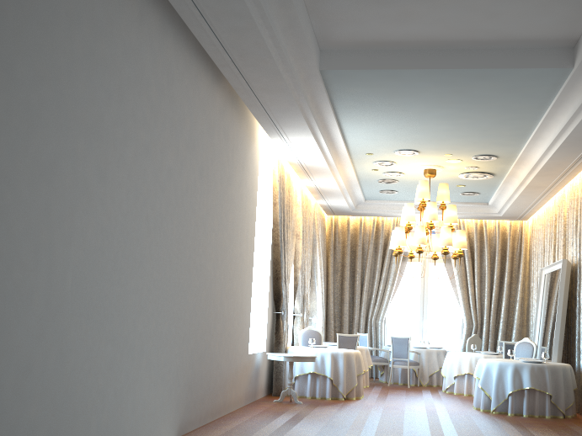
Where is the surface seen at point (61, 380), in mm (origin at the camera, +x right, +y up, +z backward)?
(-1619, -1151, -5221)

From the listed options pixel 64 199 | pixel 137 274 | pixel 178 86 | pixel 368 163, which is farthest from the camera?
pixel 368 163

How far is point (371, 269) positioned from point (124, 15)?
44.7ft

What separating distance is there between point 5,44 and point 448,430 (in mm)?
7428

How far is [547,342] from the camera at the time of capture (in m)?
13.9

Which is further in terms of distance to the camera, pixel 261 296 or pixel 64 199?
pixel 261 296

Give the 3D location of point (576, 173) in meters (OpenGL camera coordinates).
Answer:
(4.88, 0.75, -12.88)

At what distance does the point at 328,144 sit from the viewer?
12231mm

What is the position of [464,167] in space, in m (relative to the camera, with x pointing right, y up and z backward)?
(3.23, 0.95, -13.99)

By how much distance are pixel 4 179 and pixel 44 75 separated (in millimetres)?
842

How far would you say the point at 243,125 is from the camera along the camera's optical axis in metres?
10.6

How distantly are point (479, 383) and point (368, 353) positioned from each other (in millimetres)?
3868

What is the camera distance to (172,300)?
762 centimetres

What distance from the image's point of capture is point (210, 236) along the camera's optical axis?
9031 mm

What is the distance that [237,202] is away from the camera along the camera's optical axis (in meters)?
10.3

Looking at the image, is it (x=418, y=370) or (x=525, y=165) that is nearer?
(x=525, y=165)

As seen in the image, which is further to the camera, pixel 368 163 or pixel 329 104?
pixel 368 163

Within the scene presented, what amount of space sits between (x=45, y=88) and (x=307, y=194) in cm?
1132

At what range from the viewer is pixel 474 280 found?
60.7 ft

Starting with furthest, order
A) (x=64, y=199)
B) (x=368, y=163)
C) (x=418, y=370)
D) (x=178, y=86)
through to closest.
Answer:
(x=418, y=370) → (x=368, y=163) → (x=178, y=86) → (x=64, y=199)

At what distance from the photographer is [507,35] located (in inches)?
329

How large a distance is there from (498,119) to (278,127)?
3.14m

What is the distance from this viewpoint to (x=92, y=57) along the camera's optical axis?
18.4 feet
